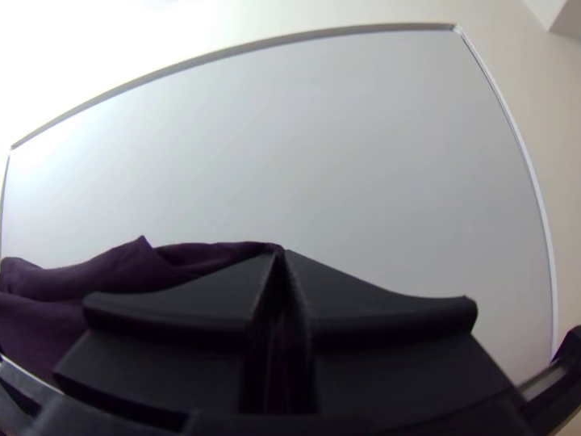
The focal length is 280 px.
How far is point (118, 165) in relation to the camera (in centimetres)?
62.2

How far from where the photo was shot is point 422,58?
56.9 cm

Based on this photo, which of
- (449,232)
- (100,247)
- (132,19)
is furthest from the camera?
(132,19)

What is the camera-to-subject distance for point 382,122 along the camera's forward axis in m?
0.557

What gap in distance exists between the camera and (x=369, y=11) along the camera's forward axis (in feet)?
1.989

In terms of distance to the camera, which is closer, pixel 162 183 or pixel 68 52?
pixel 162 183

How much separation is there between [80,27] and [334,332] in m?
1.525

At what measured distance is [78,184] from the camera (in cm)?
63.1

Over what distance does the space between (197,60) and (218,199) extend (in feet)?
1.358

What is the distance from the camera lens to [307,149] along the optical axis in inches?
22.33

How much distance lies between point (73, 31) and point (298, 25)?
3.700 feet

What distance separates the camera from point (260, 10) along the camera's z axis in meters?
0.657

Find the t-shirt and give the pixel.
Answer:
(112, 271)

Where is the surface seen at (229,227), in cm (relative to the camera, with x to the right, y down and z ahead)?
(-12.4, 2.0, 56.1)

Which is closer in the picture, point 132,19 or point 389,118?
point 389,118

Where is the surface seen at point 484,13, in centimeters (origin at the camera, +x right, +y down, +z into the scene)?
(67.9, -66.2, 56.7)

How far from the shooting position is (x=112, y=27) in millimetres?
756

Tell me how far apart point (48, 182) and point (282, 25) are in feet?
2.960
